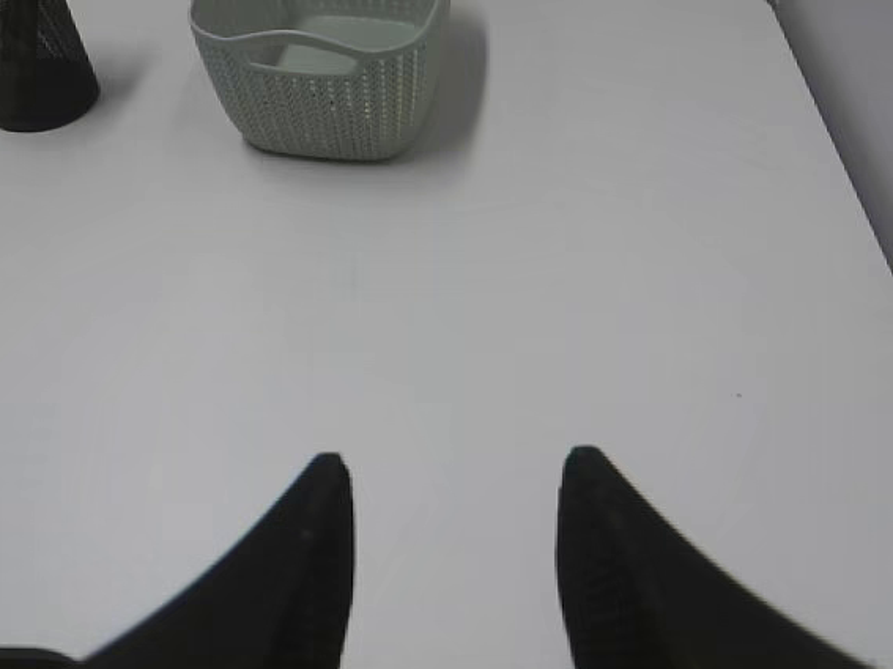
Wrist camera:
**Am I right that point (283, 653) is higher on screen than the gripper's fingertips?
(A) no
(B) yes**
A

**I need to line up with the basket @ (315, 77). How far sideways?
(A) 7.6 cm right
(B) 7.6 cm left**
B

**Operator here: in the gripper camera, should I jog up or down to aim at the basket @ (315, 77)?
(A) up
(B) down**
A

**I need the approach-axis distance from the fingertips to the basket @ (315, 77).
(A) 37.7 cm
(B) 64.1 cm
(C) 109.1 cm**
A

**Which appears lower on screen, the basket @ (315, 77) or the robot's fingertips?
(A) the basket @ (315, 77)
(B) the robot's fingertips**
B

